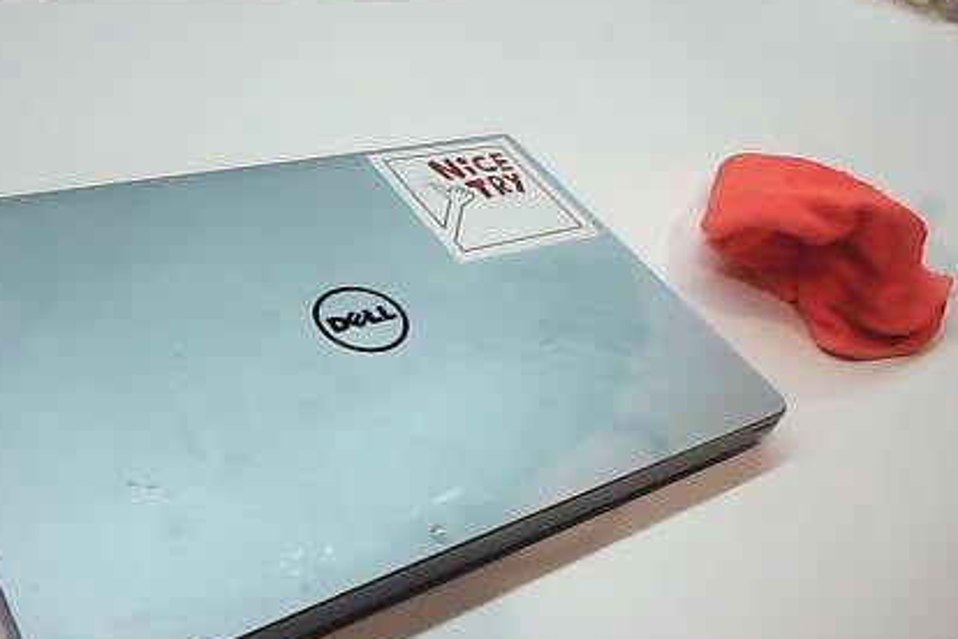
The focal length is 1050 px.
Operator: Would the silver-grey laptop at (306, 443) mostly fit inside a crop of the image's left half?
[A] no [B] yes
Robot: B
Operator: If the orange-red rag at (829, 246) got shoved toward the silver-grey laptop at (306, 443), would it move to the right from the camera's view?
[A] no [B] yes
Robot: A
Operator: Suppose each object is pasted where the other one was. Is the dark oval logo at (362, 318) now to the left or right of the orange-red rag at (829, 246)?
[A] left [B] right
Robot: B
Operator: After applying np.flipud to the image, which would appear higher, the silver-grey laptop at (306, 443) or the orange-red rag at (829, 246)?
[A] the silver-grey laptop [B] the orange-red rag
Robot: A
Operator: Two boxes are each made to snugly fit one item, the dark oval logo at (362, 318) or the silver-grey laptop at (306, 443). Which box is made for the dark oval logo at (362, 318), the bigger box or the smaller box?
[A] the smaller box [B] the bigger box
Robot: A
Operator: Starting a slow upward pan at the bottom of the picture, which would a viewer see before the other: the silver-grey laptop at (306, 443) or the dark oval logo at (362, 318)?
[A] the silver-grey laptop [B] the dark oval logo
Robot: A
